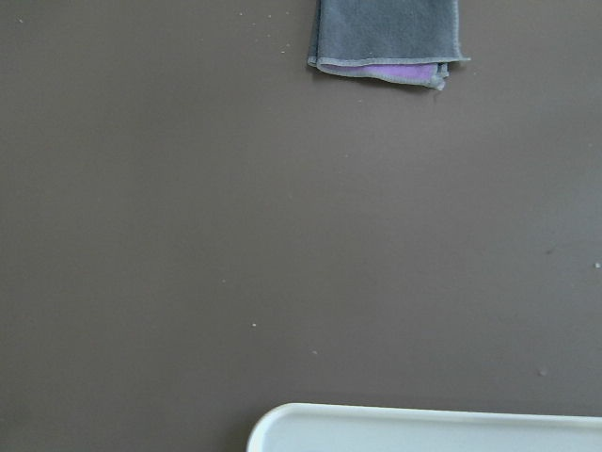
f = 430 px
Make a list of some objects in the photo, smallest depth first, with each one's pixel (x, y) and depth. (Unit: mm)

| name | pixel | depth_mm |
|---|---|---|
| white tray | [295, 427] | 320 |
| gray folded cloth | [402, 41] | 387 |

